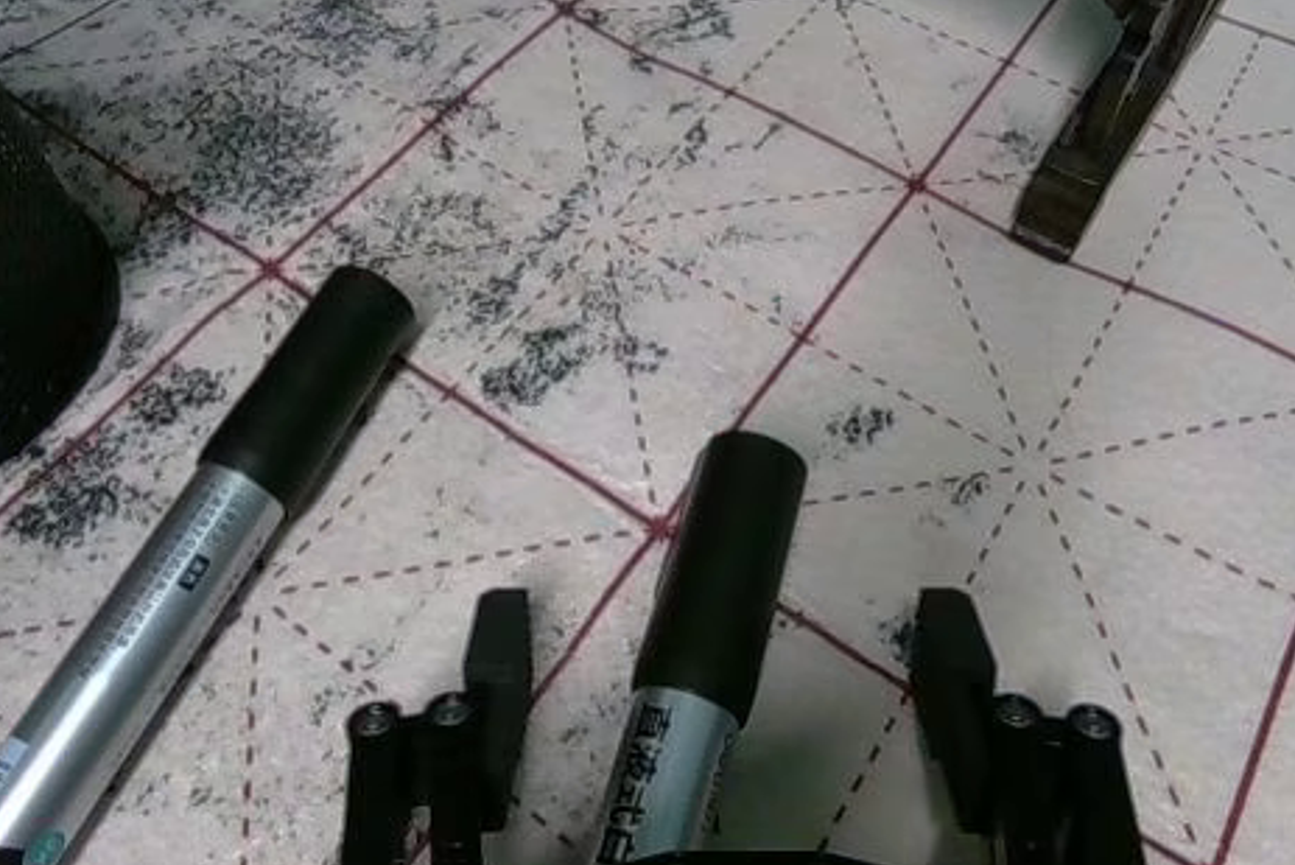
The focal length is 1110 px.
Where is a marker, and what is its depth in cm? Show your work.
Location: (272, 449)
Edges: (103, 602), (188, 661)
Size in pixels = sqrt((188 - 103)**2 + (661 - 602)**2) = 103 px
Actual size ~ 1.6 cm
Distance from the camera = focal length * actual size / size in pixels = 1110 * 1.6 / 103 = 17.2 cm
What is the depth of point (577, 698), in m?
0.178
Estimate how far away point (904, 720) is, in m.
0.176
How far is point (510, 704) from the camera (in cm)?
14.4
